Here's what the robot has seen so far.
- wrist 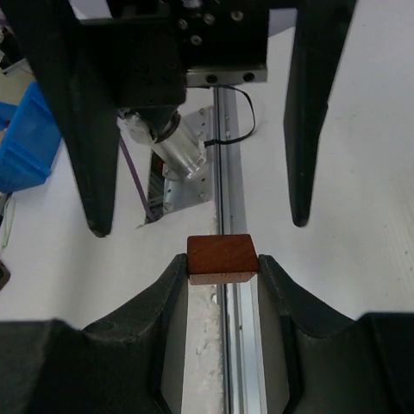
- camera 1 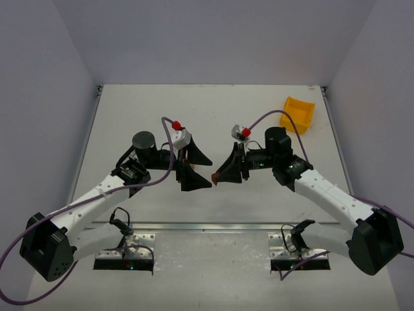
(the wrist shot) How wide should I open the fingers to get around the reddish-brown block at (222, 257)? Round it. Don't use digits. Three centimetres
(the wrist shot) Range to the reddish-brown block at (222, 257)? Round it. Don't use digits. Fifteen centimetres
